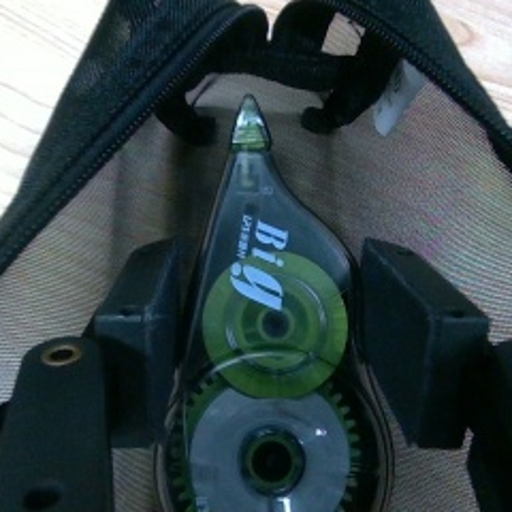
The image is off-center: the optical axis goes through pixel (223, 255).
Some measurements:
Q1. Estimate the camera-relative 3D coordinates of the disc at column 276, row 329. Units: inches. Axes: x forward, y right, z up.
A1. 3.4, 0.4, -0.6

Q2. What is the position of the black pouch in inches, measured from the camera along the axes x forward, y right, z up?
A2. 6.0, 2.5, 1.0

